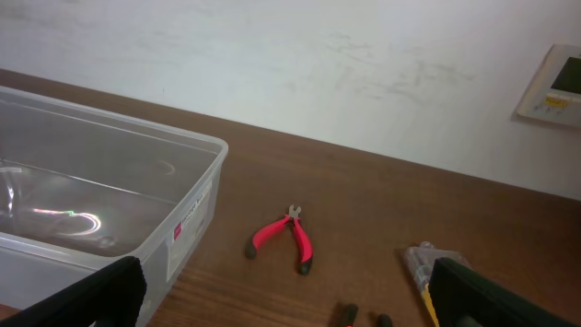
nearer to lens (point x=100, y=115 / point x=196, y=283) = Point x=196, y=283.
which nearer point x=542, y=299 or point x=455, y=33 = Point x=542, y=299.
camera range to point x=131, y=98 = 64 cm.
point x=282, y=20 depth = 54 cm.
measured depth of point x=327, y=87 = 58 cm.
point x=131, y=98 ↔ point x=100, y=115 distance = 35 cm.
